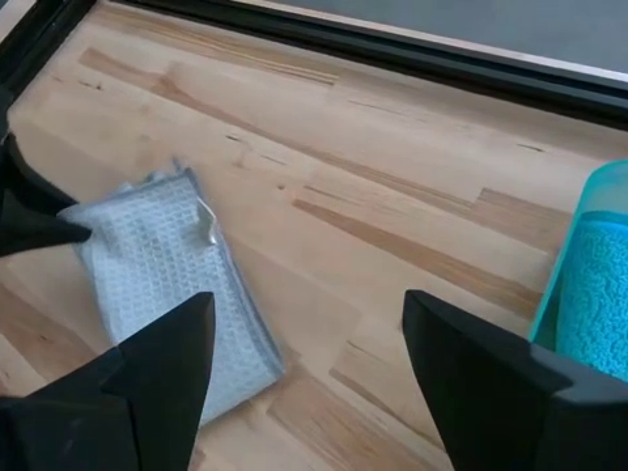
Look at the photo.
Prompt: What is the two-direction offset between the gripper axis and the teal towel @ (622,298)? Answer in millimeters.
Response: right by 155 millimeters, then down by 42 millimeters

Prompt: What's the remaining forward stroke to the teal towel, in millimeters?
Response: around 81 millimeters

